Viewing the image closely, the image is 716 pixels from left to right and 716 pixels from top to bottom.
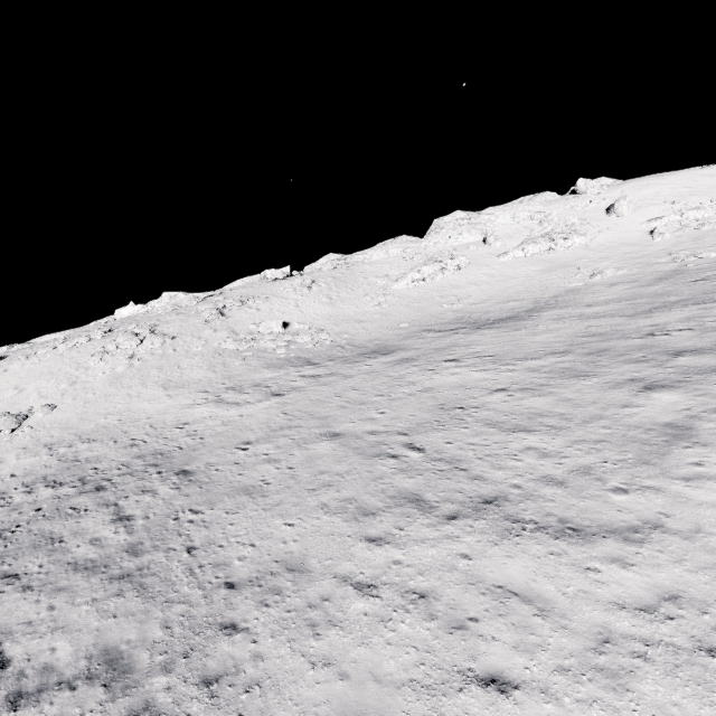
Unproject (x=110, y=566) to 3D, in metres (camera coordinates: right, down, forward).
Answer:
(-7.44, 6.26, 10.74)

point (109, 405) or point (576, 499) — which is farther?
point (109, 405)

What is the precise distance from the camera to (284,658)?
754cm

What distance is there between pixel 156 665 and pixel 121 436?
17.1 meters

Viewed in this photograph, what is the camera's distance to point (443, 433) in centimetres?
1489

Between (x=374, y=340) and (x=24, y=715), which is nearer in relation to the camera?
(x=24, y=715)

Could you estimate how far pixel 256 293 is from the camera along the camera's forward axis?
157ft

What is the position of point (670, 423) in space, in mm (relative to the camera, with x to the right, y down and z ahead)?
(10966, 2295, 12555)

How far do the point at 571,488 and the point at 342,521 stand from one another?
7031 millimetres

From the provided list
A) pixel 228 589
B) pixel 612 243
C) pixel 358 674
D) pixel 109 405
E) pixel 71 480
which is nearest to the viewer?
pixel 358 674

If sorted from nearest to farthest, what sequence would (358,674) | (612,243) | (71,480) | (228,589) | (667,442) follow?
(358,674) < (228,589) < (667,442) < (71,480) < (612,243)

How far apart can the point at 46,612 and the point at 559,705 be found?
12160mm

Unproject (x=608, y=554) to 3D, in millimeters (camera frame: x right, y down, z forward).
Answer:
(6051, 4752, 8664)

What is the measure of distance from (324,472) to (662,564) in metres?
9.87

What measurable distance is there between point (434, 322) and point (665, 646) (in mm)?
30307

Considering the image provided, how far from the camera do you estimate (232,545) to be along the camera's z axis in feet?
35.4

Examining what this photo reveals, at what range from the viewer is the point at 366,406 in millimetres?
18703

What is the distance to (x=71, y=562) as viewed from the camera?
11250 millimetres

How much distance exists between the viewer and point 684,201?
48750mm

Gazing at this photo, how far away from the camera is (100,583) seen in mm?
10133

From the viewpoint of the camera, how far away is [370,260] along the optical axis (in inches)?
2425

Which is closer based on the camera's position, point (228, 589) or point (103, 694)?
point (103, 694)

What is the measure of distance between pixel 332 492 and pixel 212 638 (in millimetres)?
5203
